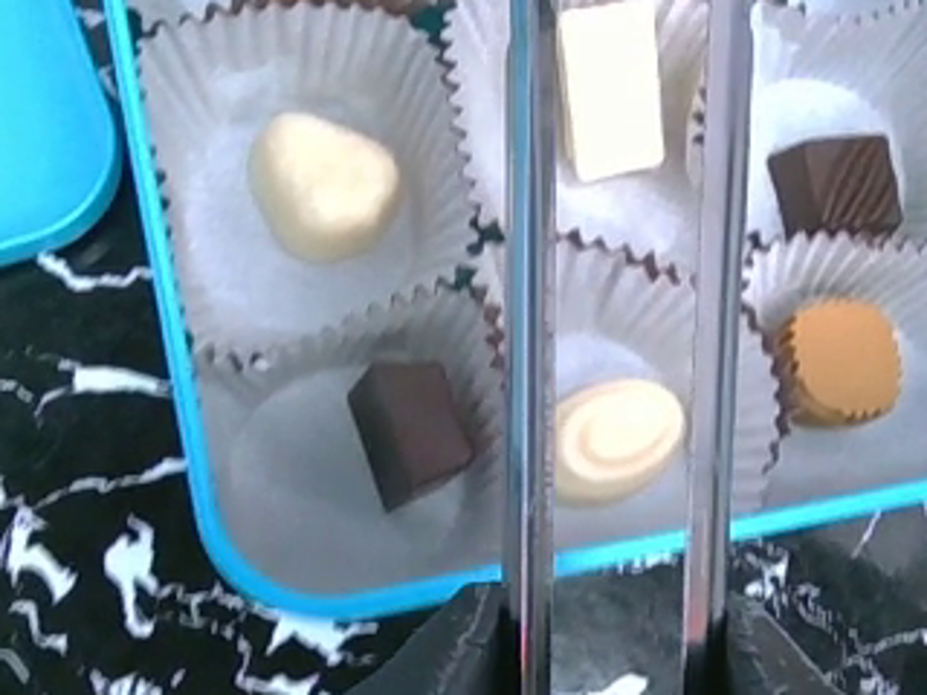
Q: Say the cream rectangle is blown leftward. Does it drift toward the middle or the edge of the image?
A: the middle
Q: If the camera were pointing due south, would the cream rectangle be east or west of the white heart?
A: west
